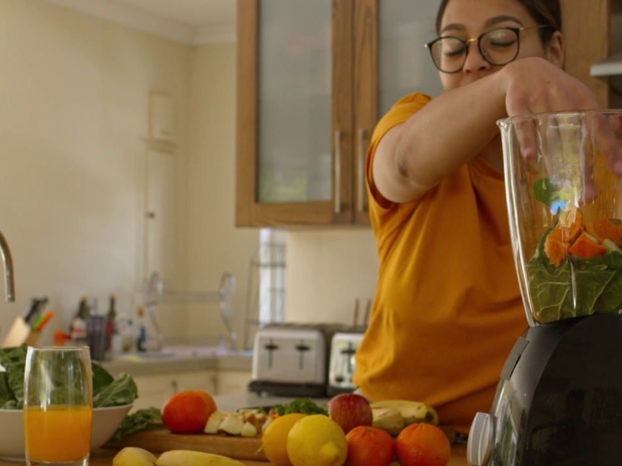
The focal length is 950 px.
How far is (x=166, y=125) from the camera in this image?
452 centimetres

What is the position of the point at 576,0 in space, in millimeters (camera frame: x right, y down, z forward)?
(631, -552, 2271)

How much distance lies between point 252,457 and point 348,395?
0.13m

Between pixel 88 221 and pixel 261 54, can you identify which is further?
pixel 88 221

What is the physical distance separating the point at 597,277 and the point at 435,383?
0.59 meters

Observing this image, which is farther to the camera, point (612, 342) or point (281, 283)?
point (281, 283)

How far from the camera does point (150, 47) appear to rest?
4.47 metres

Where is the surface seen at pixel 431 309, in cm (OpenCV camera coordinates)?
(16, 10, 128)

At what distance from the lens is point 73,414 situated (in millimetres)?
907

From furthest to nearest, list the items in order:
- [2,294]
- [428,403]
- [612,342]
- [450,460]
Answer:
[2,294] > [428,403] > [450,460] > [612,342]

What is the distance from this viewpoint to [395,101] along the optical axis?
2632mm

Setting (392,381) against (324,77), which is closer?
(392,381)

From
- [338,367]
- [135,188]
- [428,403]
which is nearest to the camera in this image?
[428,403]

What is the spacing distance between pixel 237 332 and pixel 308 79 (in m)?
1.96

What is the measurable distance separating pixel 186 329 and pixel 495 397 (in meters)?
3.92

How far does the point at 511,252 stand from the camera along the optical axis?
1.28 m

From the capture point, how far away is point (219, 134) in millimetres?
4637

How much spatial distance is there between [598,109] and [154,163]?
3.89m

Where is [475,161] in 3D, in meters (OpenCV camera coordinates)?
(0.23, -0.10, 1.32)

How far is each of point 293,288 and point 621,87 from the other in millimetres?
1289

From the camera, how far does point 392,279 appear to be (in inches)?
51.6

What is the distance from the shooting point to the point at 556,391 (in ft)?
2.44

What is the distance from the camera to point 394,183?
1.18m
